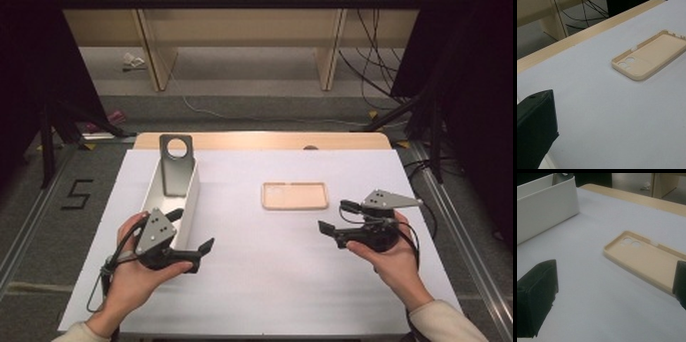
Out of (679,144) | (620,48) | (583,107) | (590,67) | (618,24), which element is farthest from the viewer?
(618,24)

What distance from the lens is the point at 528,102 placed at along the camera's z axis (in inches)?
3.33

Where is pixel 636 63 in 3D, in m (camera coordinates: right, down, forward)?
(0.069, -0.041, 0.368)

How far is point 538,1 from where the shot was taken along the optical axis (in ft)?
5.193

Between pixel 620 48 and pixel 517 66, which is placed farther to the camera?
pixel 517 66

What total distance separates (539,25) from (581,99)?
233.1cm

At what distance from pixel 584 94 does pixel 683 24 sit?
1.022ft

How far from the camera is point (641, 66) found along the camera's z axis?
1.174ft

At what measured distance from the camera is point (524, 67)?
47.0cm

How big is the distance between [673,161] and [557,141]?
5.94 inches

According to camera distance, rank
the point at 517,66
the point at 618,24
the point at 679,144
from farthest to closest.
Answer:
the point at 618,24, the point at 517,66, the point at 679,144

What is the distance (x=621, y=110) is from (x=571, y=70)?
0.150 meters

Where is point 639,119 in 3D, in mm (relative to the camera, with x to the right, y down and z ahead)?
(54, 49, 267)

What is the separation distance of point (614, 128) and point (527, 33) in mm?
2298

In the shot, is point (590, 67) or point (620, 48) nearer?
point (590, 67)

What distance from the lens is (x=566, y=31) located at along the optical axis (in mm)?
1817

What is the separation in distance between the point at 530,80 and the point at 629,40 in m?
0.229

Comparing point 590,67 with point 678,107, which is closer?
point 678,107

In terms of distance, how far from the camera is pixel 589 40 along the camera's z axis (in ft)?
1.553

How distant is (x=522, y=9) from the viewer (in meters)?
1.556

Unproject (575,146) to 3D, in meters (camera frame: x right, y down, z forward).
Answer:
(-0.032, 0.080, 0.253)

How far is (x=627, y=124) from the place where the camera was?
26.4 cm

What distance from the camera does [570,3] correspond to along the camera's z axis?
5.612ft
